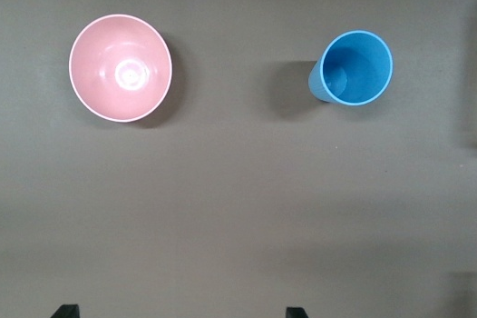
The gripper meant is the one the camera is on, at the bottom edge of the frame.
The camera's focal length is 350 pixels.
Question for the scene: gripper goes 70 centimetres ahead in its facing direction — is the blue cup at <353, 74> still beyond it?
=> no
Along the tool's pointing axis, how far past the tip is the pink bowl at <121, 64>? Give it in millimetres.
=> 364 millimetres
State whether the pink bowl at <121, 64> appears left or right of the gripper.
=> left
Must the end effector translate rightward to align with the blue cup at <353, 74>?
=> yes
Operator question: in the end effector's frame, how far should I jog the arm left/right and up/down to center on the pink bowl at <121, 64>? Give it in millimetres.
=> 112 millimetres to the left and 194 millimetres up
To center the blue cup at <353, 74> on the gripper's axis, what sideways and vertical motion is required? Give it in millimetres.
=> 211 millimetres to the right and 176 millimetres up
